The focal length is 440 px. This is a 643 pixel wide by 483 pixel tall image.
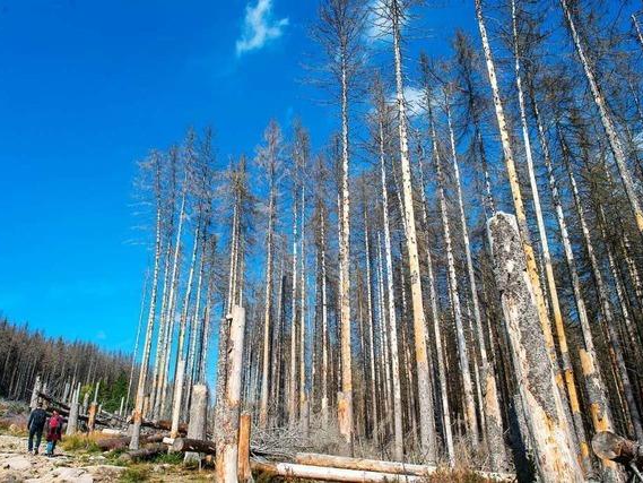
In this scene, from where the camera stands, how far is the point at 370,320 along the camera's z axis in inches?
823

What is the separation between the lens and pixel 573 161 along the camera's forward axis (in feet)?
43.1

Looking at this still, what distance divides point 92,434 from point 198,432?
8029 mm

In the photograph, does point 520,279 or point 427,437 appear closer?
point 520,279

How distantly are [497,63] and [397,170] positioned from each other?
5993 mm

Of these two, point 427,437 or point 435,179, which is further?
point 435,179

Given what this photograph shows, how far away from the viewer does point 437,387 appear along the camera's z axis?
24.7 meters

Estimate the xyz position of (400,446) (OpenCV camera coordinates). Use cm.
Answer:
(201, 520, 1113)

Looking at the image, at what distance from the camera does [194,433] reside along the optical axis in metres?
10.2

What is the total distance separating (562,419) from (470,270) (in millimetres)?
10721

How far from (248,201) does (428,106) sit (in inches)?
387

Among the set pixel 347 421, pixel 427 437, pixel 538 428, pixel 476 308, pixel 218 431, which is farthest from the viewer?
pixel 476 308

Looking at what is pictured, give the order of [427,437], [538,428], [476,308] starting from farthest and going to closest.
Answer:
1. [476,308]
2. [427,437]
3. [538,428]

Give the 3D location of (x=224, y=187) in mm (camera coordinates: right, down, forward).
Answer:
(-4619, -2584, 21189)

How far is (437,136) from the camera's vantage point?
16363mm

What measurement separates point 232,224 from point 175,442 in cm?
1511

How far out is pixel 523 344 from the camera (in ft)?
12.0

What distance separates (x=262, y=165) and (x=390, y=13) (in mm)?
11104

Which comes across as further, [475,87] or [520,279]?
[475,87]

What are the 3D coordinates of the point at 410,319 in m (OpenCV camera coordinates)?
(4.68, 4.08, 22.92)

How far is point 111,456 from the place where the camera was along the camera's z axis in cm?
1183

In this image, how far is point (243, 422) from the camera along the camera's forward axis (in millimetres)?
6681

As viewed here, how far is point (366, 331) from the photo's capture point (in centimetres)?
2733
